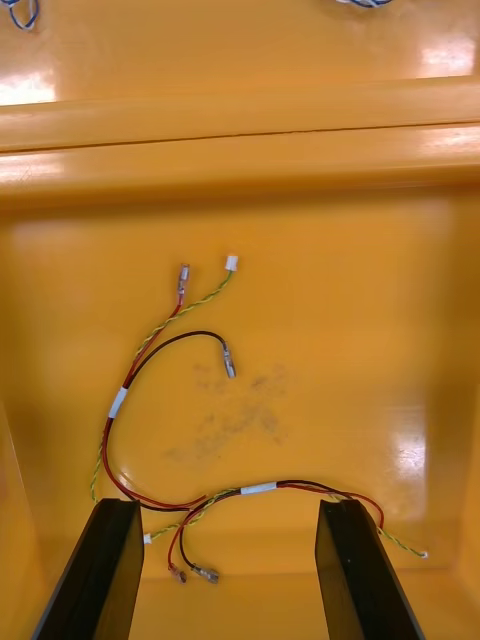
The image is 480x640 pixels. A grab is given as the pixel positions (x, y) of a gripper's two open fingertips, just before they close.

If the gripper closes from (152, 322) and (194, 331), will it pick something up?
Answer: No

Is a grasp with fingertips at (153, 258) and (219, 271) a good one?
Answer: Yes

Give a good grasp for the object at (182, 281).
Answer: [[159, 276], [206, 287]]

